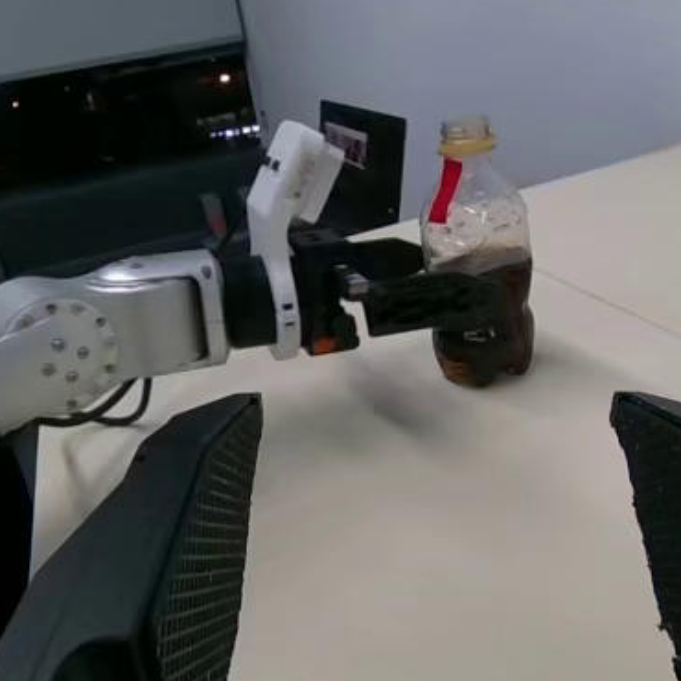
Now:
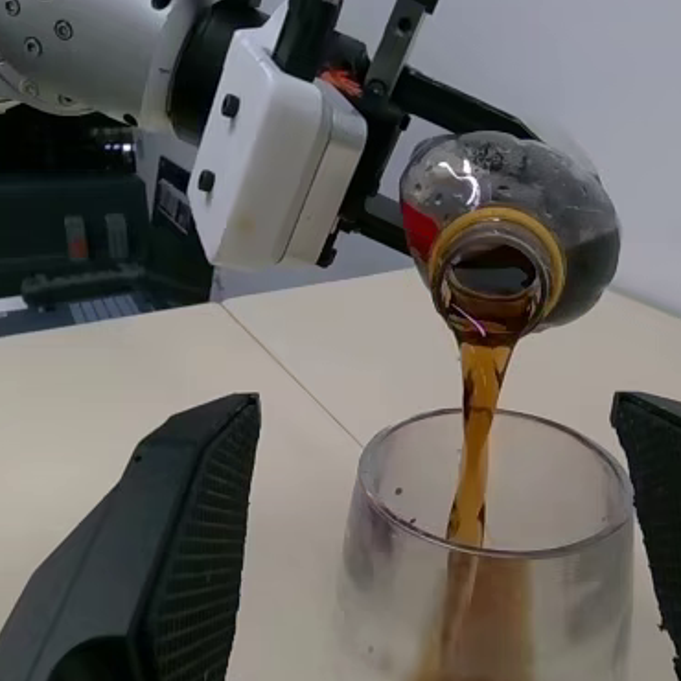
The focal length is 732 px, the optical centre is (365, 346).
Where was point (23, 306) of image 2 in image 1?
hidden
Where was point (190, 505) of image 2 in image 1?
on the gripper
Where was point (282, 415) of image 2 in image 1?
hidden
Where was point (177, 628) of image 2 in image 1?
on the gripper
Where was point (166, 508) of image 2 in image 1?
on the gripper
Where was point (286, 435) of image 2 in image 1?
hidden
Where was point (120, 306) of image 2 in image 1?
hidden
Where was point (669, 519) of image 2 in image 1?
on the gripper
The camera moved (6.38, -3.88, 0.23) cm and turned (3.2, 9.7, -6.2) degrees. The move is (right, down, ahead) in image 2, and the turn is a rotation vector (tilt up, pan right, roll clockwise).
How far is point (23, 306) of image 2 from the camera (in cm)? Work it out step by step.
Same point in image 1: hidden, so can't triangulate
Depth by eye: about 99.4 cm
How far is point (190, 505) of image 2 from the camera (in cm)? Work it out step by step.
Same point in image 1: it moves with the camera, so can't triangulate
Depth by eye: about 6.9 cm
